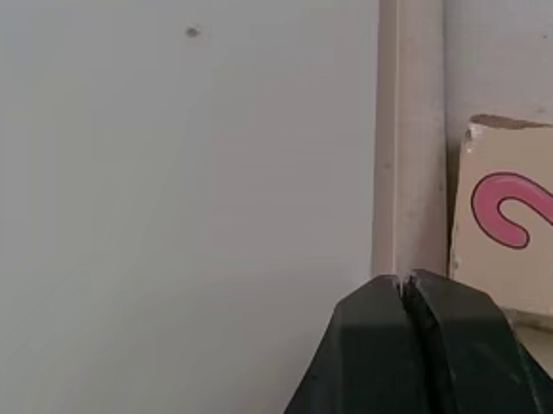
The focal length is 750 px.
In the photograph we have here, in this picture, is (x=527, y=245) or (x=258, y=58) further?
(x=258, y=58)

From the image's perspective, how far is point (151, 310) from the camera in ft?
0.369

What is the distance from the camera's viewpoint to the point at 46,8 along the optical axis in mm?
136

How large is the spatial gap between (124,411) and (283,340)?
24mm

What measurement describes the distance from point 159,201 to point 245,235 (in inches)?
0.58

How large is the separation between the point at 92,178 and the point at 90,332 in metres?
0.025

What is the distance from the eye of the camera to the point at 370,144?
0.404 feet

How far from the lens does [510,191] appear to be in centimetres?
11.3

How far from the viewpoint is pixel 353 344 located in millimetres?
79

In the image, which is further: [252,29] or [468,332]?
[252,29]

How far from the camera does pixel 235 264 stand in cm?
11.5

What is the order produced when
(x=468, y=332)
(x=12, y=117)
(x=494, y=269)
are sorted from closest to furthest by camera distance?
(x=468, y=332), (x=494, y=269), (x=12, y=117)

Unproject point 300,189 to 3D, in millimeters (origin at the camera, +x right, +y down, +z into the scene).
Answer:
(4, -3, 120)

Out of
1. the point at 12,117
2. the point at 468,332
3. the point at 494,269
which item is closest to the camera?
the point at 468,332

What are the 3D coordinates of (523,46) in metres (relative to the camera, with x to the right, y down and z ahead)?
(0.043, -0.028, 0.129)

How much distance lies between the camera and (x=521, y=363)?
7.5cm

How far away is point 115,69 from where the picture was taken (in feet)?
0.428

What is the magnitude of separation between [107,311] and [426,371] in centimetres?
5.4

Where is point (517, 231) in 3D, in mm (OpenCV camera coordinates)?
(36, 4, 110)

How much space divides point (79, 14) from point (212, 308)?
6.0cm

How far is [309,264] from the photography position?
115 millimetres
